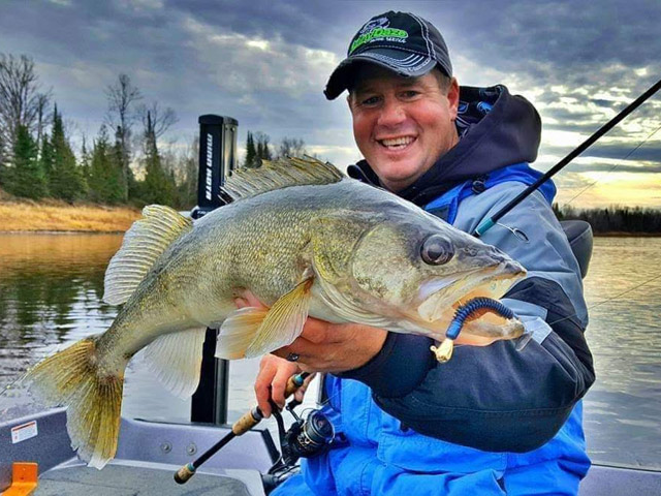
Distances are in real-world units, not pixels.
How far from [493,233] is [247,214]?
29.8 inches

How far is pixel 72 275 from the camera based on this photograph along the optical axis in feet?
84.8

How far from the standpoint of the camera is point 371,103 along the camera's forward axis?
2.75 m

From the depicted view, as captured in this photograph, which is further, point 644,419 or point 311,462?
point 644,419

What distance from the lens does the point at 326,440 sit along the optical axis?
2.47 meters

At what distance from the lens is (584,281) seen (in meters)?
2.37

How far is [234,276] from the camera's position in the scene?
5.72 ft

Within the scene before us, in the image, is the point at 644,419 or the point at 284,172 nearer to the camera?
the point at 284,172

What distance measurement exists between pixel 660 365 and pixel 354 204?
966 centimetres

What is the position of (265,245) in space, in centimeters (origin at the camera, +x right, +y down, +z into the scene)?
(-16, -1, 165)

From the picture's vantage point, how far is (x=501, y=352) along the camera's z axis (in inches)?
62.7

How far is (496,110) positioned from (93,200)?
128 ft

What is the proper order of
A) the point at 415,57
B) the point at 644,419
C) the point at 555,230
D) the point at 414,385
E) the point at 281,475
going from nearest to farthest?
the point at 414,385
the point at 555,230
the point at 415,57
the point at 281,475
the point at 644,419

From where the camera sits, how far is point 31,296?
69.2 ft

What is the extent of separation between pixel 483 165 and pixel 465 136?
0.13 metres

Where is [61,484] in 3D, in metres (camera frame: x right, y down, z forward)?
(-1.43, 1.26, 3.53)

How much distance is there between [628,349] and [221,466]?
623 centimetres

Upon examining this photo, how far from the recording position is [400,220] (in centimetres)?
149

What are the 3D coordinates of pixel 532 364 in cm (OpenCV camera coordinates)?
(48, 28, 160)

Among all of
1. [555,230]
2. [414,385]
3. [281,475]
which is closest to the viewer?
[414,385]

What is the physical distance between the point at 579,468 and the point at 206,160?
3.36 metres

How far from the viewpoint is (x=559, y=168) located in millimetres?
1739

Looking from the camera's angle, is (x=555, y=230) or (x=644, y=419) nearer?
(x=555, y=230)
